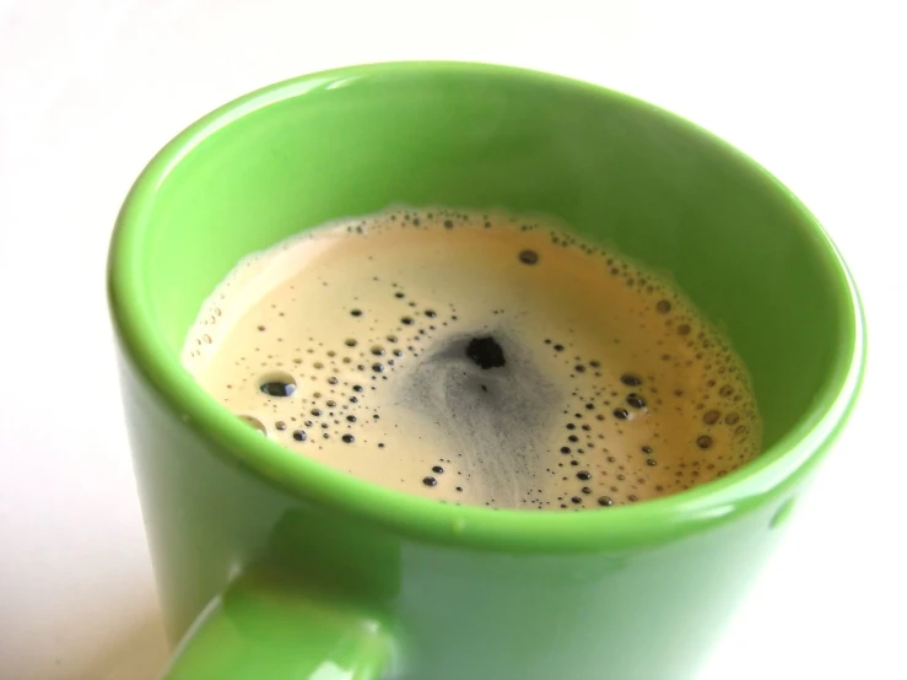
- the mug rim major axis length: 7.5 cm
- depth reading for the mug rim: 15.2 cm
